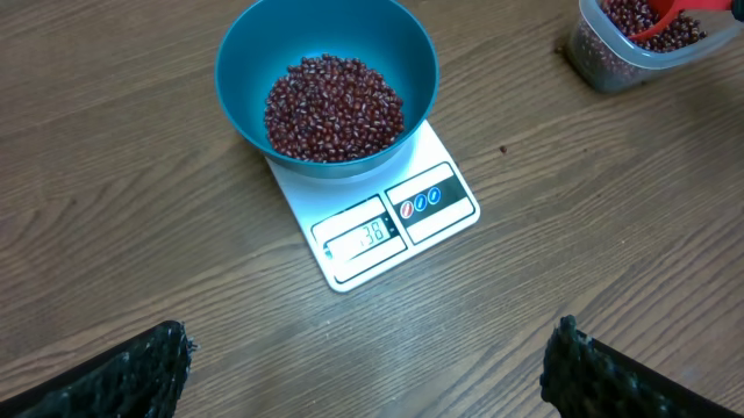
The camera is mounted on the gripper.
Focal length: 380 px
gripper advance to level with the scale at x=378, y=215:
8.9 in
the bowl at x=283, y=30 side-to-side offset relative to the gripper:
3.1 in to the left
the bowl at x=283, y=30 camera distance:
12.8 in
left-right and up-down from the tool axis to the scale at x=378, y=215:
0.2 in to the right, 3.1 in down
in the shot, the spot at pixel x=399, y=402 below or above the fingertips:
below
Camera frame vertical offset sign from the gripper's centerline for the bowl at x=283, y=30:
up
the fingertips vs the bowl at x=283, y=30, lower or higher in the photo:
lower
